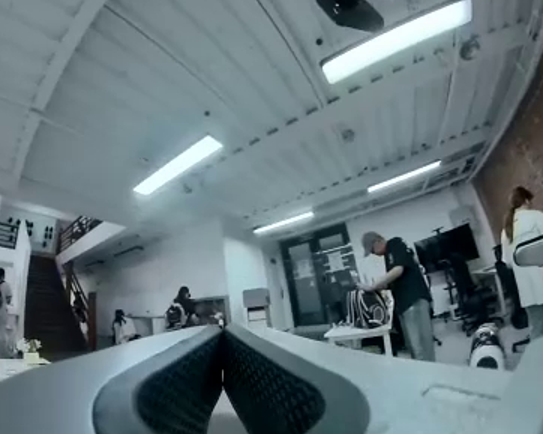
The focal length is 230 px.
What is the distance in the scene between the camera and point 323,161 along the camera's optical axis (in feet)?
10.948

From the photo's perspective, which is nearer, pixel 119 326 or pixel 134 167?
pixel 134 167

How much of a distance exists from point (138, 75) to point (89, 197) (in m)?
2.453

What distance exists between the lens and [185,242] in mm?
4341

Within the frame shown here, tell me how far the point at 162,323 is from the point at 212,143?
3698 mm

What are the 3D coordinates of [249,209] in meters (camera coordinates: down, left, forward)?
(-0.150, 0.434, 4.571)

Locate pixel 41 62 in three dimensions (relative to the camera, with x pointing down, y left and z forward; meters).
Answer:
(-1.191, 1.651, 0.931)

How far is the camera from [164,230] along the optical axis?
14.195 feet

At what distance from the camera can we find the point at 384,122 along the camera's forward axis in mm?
2688

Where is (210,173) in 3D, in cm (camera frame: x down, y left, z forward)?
(-58.1, 79.2, 288.2)

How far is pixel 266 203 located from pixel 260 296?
175.5 centimetres

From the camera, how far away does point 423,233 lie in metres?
4.805

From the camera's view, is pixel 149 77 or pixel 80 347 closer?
pixel 149 77

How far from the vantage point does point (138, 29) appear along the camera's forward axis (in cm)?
109.7

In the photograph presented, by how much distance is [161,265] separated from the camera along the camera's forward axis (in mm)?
4429

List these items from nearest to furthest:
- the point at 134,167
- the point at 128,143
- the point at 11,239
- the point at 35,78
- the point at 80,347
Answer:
the point at 35,78 → the point at 128,143 → the point at 134,167 → the point at 80,347 → the point at 11,239

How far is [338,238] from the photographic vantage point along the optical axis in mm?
5531

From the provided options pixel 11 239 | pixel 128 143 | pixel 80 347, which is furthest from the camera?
pixel 11 239

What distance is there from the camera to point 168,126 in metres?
2.048

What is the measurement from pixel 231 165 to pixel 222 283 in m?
2.170

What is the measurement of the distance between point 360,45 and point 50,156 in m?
3.270

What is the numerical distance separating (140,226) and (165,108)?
280.2 centimetres
